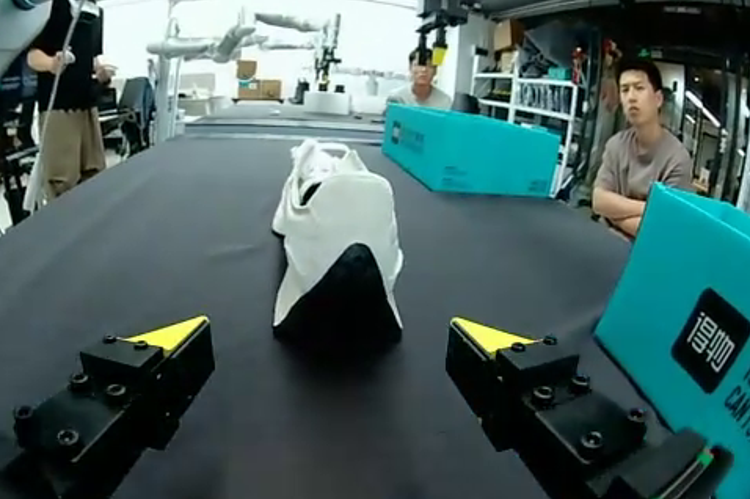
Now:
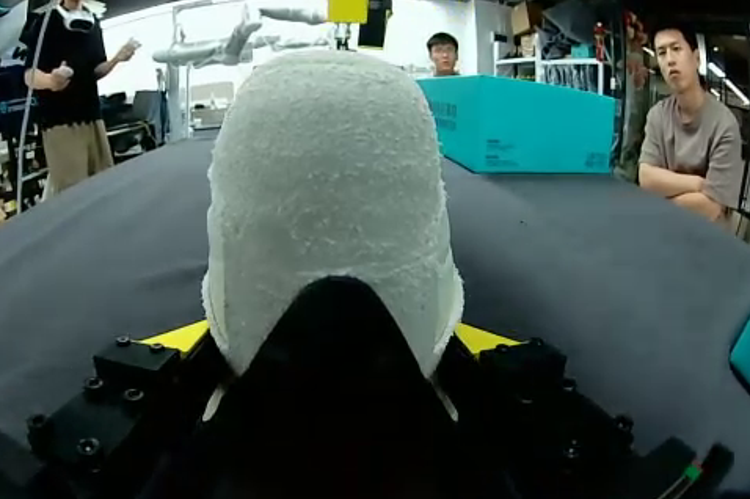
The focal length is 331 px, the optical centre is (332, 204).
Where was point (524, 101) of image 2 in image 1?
[482, 135]
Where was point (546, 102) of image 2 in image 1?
[501, 138]
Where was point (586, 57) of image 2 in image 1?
[561, 79]
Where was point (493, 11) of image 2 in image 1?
[477, 25]
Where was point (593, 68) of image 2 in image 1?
[568, 90]
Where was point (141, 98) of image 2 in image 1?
[131, 86]
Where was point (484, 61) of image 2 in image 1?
[462, 73]
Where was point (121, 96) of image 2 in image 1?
[107, 81]
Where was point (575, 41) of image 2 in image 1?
[553, 63]
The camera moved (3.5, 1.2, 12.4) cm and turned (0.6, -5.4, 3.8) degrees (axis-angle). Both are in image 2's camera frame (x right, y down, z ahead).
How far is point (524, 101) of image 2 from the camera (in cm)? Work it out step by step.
Match in image 1: (482, 135)
Lens distortion: too large to triangulate
Depth by eye ≈ 39.6 cm
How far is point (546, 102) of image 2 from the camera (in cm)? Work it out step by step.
Match in image 1: (501, 138)
Lens distortion: too large to triangulate
Depth by eye ≈ 39.7 cm
